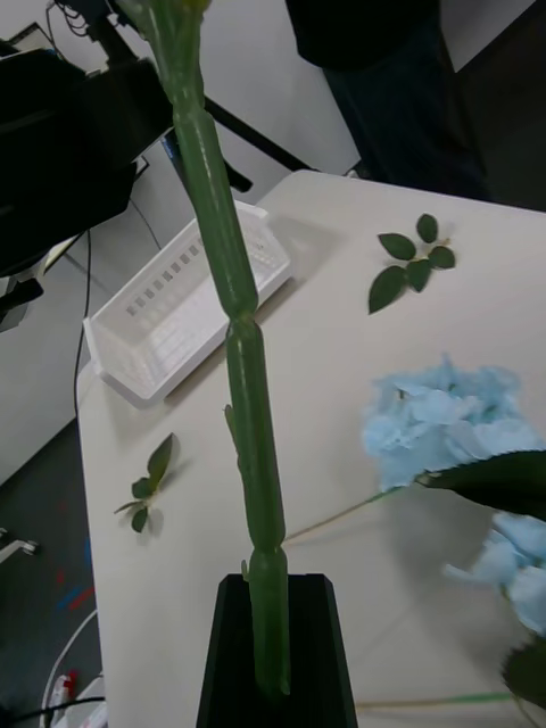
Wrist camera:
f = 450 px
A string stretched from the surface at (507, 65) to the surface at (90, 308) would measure 2479 mm.
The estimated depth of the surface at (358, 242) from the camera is 709 mm.
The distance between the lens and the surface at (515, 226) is 535 mm.
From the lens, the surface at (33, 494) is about 2385 mm away.
